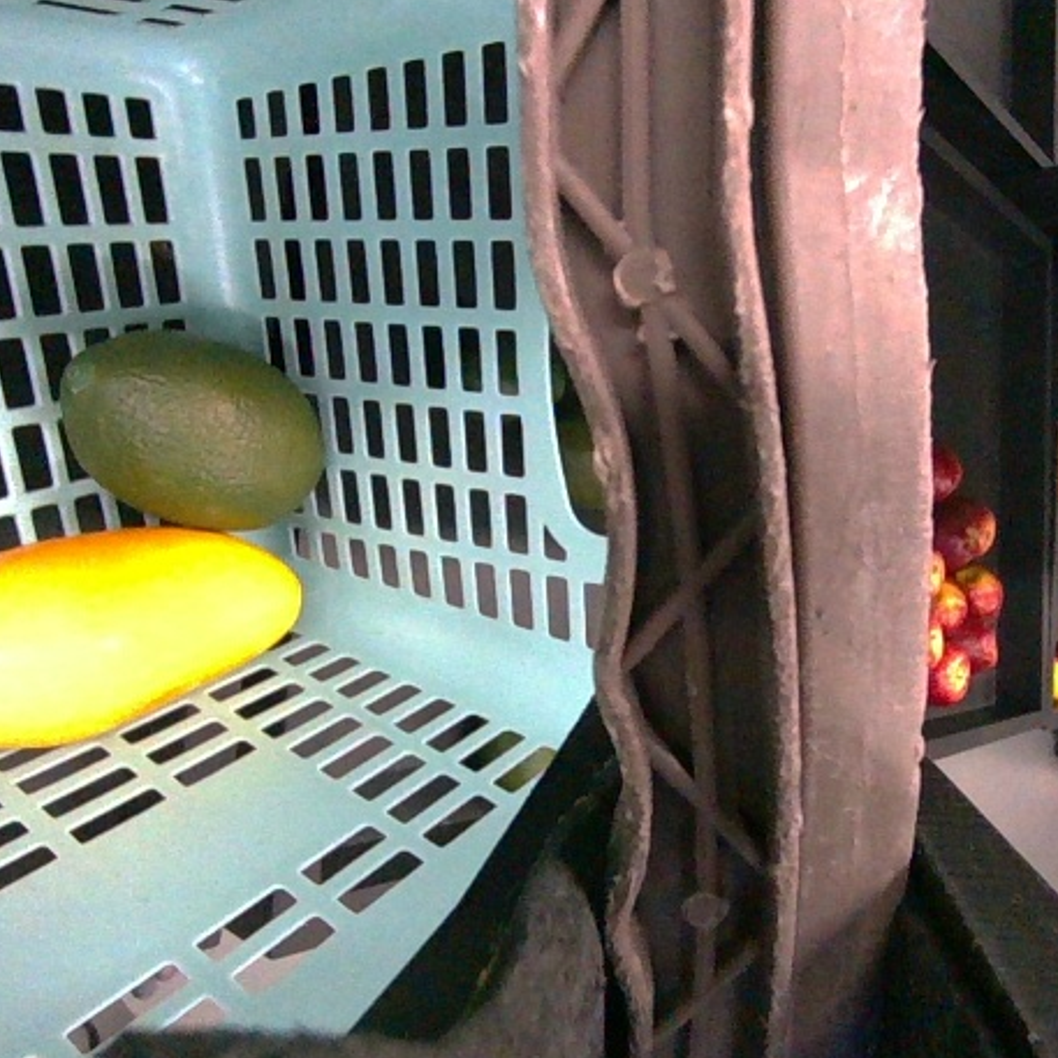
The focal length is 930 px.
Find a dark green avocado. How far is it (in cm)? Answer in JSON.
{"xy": [193, 431], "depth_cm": 27.1}
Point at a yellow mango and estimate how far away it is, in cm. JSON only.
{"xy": [84, 630], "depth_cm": 25.1}
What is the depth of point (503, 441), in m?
0.295
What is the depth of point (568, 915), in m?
0.065
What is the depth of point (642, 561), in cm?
7.2
